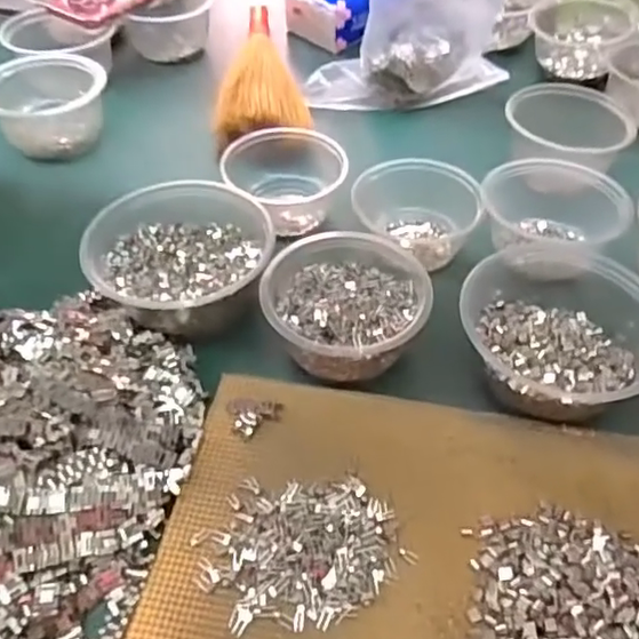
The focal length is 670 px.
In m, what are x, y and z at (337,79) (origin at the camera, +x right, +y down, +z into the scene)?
(0.020, -0.261, 0.722)

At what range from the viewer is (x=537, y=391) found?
1.381 feet

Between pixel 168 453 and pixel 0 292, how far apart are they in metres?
0.362

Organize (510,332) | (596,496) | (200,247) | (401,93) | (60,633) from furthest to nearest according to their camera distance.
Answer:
1. (401,93)
2. (200,247)
3. (510,332)
4. (596,496)
5. (60,633)

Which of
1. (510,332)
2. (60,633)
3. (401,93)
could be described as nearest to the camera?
(60,633)

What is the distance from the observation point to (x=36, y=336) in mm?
449

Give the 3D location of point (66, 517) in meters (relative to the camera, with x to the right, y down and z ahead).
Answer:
(-0.139, 0.109, 0.379)

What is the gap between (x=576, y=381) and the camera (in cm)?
43.5

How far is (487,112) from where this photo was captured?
2.283ft

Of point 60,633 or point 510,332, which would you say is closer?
point 60,633

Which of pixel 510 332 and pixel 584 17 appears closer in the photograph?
pixel 510 332

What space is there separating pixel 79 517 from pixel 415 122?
52.3cm

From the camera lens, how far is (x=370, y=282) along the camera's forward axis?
1.613 feet

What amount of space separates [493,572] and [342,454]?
0.375 feet

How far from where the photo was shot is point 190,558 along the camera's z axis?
15.20 inches

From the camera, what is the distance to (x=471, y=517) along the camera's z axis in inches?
15.77

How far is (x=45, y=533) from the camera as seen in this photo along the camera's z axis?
37.3cm

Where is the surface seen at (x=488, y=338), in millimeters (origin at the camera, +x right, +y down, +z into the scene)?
(117, 13, 459)

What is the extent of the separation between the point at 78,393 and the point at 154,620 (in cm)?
14.0

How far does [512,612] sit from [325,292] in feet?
0.780

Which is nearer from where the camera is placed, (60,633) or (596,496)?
(60,633)

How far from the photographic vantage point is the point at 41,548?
371 millimetres

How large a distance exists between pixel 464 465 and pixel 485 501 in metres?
0.026
